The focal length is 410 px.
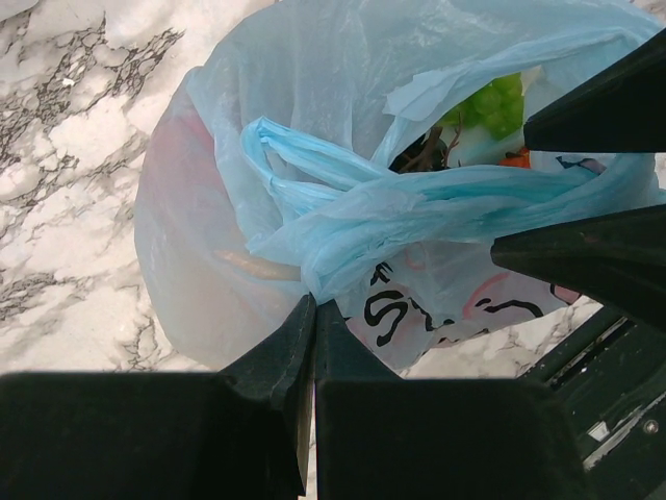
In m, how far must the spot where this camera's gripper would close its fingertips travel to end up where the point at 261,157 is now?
0.060

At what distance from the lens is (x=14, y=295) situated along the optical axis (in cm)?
30.2

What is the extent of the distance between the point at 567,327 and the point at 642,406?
96 mm

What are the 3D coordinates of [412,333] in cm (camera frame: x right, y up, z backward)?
(4.0, -4.1, -21.4)

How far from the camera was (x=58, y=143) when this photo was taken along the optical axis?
0.300m

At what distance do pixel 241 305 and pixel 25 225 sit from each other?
8.36 inches

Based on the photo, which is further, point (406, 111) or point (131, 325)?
point (131, 325)

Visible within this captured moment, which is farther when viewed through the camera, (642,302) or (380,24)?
(380,24)

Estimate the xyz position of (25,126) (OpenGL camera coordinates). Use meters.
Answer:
(-0.229, 0.095, -0.297)

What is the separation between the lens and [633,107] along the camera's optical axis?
114 mm

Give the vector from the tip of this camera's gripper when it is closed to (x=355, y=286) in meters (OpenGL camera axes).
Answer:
(0.013, 0.007, 0.004)

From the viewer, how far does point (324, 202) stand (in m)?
0.141

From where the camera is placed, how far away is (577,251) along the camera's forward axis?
3.93 inches

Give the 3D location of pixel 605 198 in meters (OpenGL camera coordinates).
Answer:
(0.089, 0.019, -0.134)

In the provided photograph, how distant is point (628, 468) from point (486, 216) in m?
0.343

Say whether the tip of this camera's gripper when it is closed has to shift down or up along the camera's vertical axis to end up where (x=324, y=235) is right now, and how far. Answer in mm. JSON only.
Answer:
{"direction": "up", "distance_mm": 25}

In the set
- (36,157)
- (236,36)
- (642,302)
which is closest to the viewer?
(642,302)

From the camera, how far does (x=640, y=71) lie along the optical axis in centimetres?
10.3

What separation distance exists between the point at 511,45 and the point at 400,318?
12.7 centimetres

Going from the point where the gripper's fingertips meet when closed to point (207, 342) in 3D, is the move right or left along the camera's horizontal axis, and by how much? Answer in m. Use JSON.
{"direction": "left", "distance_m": 0.064}

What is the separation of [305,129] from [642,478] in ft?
1.318

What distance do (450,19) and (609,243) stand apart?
0.377 feet

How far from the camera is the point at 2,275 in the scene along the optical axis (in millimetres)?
301

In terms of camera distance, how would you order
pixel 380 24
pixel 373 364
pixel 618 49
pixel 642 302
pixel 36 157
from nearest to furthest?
pixel 373 364
pixel 642 302
pixel 618 49
pixel 380 24
pixel 36 157

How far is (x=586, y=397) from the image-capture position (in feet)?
1.113

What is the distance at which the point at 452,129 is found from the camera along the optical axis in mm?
168
